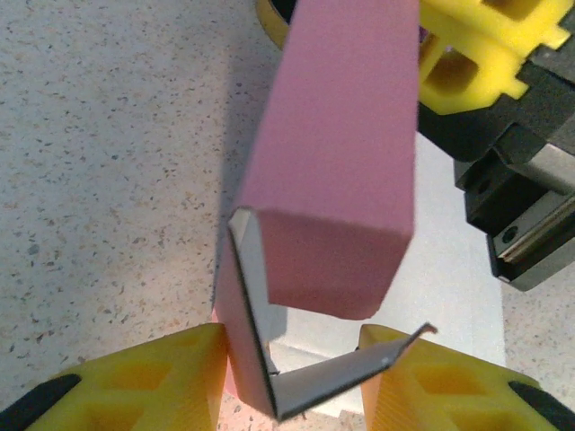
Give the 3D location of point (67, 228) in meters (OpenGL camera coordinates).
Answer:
(-0.105, -0.006, -0.165)

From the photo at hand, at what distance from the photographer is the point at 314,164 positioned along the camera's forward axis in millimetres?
61

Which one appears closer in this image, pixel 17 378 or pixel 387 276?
pixel 387 276

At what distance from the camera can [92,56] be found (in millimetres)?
219

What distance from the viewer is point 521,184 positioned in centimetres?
10.1

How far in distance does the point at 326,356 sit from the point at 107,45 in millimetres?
236

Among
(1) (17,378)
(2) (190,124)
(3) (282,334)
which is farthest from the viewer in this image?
(2) (190,124)

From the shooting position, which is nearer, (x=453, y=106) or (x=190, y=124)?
(x=453, y=106)

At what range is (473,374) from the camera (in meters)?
0.07

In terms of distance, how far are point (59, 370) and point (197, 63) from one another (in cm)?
20.8

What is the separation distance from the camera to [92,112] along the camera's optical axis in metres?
0.20

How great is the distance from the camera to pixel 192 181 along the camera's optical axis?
0.20 m

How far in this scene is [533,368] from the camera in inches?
9.47

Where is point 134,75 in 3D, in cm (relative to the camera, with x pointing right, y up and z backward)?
(-9.9, 9.0, -22.4)

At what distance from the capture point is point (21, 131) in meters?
0.18

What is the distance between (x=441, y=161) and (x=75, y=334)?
30.4 centimetres

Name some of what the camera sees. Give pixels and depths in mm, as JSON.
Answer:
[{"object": "worktop", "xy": [108, 135], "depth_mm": 197}, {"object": "box", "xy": [333, 179], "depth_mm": 60}]

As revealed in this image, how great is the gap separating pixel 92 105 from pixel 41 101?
0.080ft
